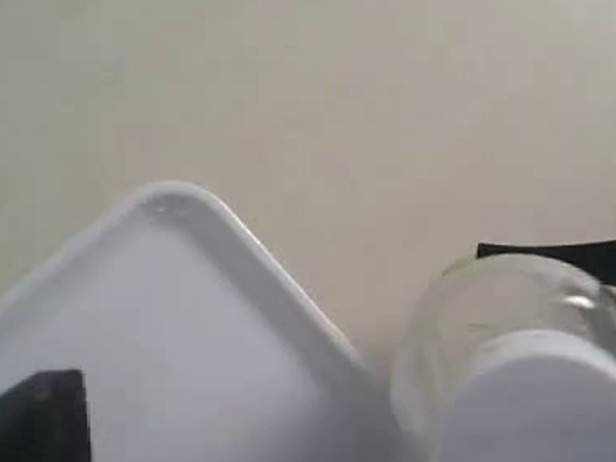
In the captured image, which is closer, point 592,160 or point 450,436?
point 450,436

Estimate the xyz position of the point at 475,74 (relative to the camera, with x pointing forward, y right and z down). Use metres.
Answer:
(0.418, 0.088, -0.082)

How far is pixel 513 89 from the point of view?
0.421 m

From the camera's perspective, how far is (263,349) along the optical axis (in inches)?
14.81

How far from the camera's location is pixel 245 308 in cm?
37.7

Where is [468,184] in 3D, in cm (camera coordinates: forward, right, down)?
(40.9, 8.2, -2.4)

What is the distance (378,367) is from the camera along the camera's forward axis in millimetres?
386

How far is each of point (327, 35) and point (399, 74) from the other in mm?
42

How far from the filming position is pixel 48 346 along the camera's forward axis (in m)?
0.362

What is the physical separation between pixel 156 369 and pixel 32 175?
4.03 inches

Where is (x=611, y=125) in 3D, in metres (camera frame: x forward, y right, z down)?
(0.428, 0.165, -0.057)

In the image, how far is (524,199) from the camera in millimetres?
413

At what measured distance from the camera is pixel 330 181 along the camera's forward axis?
1.299 ft

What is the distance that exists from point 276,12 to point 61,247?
15.2 centimetres

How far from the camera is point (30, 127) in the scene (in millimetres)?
375

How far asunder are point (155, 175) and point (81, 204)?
3.5 cm

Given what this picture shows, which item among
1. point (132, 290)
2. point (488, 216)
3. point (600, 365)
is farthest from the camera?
point (488, 216)

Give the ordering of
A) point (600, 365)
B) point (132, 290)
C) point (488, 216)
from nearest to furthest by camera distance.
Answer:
point (600, 365)
point (132, 290)
point (488, 216)

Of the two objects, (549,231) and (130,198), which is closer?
(130,198)

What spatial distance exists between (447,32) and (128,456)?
258 millimetres

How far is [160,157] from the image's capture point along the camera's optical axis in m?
0.383

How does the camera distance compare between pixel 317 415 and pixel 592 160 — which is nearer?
pixel 317 415

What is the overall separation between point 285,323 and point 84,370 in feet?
0.292
